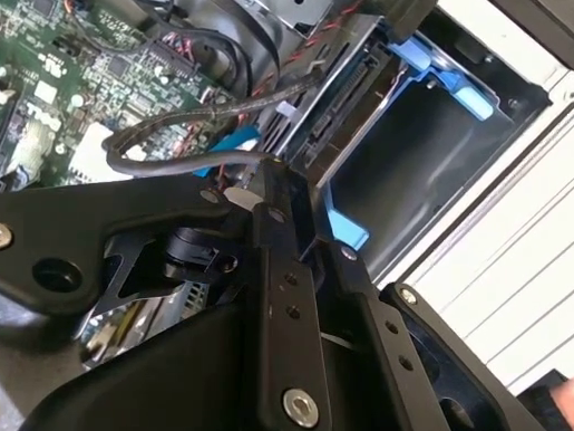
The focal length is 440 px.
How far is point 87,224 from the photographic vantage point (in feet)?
0.265

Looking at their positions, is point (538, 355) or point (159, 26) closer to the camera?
point (159, 26)

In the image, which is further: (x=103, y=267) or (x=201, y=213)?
(x=201, y=213)

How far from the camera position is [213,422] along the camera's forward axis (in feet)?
0.214

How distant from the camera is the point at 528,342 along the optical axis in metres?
0.412

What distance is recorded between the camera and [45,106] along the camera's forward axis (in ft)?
1.024

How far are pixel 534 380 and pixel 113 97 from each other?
17.97 inches

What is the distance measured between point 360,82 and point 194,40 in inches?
6.04

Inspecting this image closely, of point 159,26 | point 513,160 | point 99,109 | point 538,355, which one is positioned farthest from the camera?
point 538,355

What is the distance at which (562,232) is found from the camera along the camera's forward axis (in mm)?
359

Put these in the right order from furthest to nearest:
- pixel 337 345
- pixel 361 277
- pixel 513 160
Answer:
1. pixel 513 160
2. pixel 361 277
3. pixel 337 345

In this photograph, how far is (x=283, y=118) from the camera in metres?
0.217

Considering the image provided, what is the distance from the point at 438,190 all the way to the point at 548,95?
0.192ft

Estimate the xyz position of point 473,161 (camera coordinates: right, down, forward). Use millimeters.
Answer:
(78, -23, 187)

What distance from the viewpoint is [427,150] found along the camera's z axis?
0.231 metres

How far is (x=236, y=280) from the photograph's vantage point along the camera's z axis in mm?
103

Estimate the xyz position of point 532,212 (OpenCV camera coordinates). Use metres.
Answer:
(0.194, -0.002, 0.353)

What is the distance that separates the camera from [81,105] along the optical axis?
0.307m

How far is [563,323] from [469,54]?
33.9cm

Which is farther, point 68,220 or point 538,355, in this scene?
point 538,355

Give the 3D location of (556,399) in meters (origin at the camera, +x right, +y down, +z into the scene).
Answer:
(0.347, 0.236, 0.578)

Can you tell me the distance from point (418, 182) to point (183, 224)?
5.90 inches

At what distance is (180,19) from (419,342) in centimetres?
25.9
